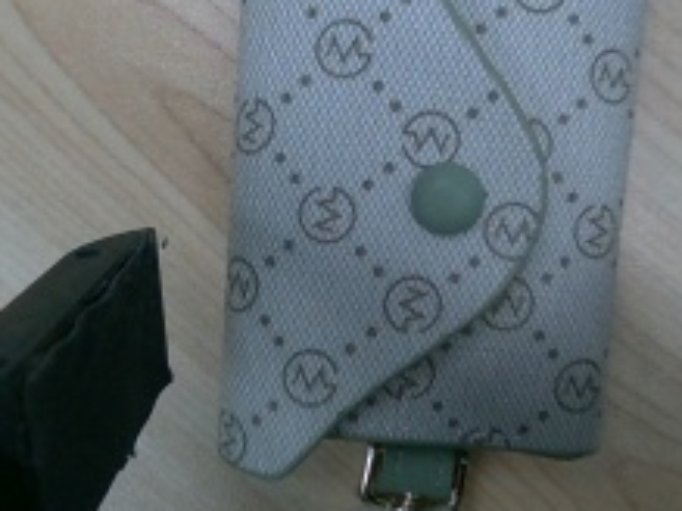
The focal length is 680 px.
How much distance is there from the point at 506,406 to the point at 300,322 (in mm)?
35

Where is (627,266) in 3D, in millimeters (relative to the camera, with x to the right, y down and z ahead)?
(53, 2, 123)

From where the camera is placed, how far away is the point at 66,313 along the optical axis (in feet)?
0.24

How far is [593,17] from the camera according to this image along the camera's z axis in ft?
0.33

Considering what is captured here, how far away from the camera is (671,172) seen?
12.1 centimetres

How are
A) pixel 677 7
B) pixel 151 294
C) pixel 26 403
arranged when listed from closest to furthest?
pixel 26 403 → pixel 151 294 → pixel 677 7

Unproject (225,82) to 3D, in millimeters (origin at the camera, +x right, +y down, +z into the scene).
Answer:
(-21, -32, 123)

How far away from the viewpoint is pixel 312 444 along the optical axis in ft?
0.34

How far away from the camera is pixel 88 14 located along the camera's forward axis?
123 millimetres

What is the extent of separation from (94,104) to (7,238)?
3.0cm

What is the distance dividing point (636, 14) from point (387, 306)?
0.198 feet

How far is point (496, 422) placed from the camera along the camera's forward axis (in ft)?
0.35

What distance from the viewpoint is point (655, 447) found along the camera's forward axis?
0.13m

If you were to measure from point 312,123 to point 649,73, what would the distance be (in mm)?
65

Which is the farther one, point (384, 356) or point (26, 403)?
point (384, 356)

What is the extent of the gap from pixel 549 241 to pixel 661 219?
0.03 meters

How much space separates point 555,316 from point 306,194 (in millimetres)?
43

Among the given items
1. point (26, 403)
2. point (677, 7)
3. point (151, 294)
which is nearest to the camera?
point (26, 403)

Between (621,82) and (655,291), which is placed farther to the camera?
(655,291)

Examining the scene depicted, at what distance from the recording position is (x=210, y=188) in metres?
0.13

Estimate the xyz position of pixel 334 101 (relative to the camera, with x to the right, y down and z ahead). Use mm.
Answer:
(-1, -23, 99)

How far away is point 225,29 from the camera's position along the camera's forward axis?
0.400 feet

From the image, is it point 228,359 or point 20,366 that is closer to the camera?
point 20,366
